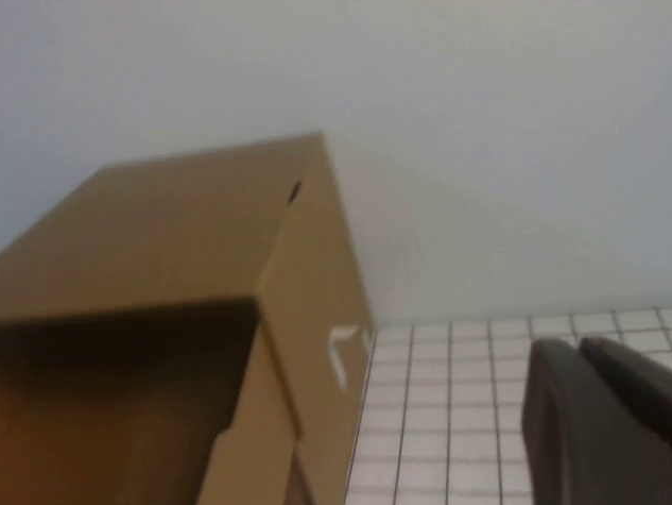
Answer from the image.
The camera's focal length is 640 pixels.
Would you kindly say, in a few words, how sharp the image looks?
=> Soft and slightly blurry.
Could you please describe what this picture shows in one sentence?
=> An open brown cardboard box sits at the left on a white surface with a dark grid of lines, in front of a plain pale wall, with part of a dark gripper visible at the right edge.
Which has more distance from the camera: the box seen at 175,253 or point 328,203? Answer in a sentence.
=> Between point 328,203 and the box seen at 175,253, the object deeper in the scene is point 328,203.
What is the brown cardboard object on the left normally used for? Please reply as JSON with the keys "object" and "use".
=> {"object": "cardboard box", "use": "storing, packing or shipping items"}
